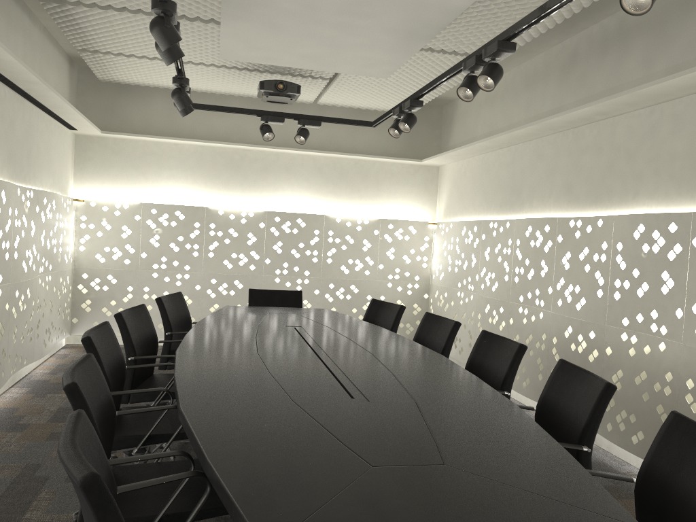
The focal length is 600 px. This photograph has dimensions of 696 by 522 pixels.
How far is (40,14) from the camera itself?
4.37m

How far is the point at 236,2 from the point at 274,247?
3812 mm

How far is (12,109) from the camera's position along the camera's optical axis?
4.00 m

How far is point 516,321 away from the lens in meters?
4.62

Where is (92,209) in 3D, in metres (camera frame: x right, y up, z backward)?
(-2.42, 0.49, -5.72)

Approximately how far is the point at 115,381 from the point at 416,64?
3124 mm

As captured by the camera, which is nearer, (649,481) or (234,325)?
(649,481)

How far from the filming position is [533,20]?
2331mm

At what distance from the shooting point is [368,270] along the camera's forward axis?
6.31 m

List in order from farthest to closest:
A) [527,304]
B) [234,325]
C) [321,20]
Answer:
[527,304], [234,325], [321,20]

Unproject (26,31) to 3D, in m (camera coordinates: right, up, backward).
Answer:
(-2.24, 1.60, -4.21)

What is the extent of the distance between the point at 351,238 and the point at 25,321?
3.13 metres

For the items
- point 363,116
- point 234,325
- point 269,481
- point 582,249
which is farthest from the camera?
point 363,116

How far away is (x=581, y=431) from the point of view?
2.00m

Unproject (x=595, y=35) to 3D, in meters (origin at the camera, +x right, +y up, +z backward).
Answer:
(1.61, 1.47, -3.92)

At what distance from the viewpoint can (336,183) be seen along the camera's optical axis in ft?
20.8

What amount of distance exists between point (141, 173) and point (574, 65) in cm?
403

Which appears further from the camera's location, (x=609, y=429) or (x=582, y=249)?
(x=582, y=249)

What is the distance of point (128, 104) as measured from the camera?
5.86 meters

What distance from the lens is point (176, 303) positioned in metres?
3.96

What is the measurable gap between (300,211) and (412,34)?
11.8 feet

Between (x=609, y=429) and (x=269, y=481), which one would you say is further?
(x=609, y=429)

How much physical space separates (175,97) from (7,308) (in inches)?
71.0
